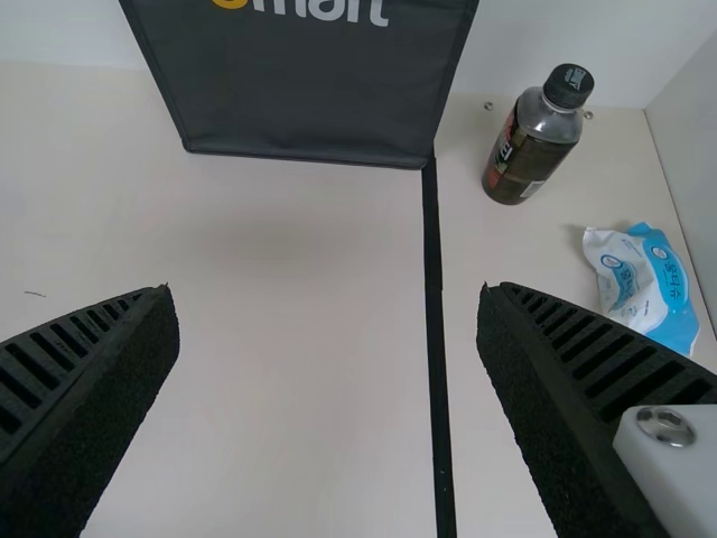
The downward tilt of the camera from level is 65°.
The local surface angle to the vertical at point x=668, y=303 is 60°.
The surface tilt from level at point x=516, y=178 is 86°.
